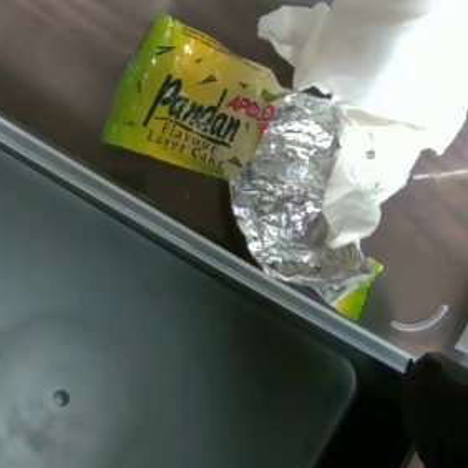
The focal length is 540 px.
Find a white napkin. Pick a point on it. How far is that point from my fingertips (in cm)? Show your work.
Where the fingertips would meet: pixel (174, 384), depth ~ 9.5 cm
White napkin: pixel (392, 50), depth ~ 20.0 cm
Ahead = object depth - fingertip depth = 20.0 - 9.5 = 10.5 cm
Right of the fingertips ~ 8.0 cm
Down from the fingertips ~ -8.7 cm
Straight-line distance = sqrt(ahead**2 + right**2 + down**2) = sqrt(10.5**2 + 8.0**2 + (-8.7)**2) = 15.8 cm
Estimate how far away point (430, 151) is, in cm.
27.1
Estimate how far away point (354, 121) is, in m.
0.233
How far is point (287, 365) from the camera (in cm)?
25.8
